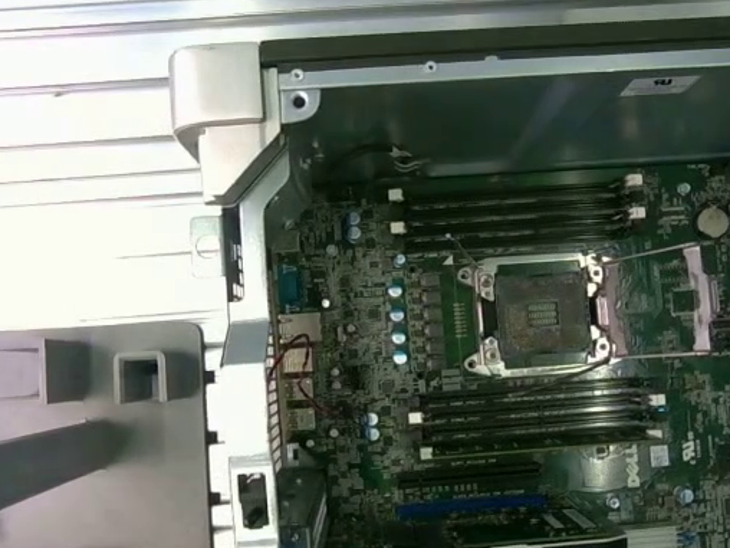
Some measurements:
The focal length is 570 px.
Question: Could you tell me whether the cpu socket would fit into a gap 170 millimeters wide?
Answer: Yes

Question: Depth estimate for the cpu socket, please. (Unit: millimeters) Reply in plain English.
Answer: The depth at the cpu socket is 359 millimeters.

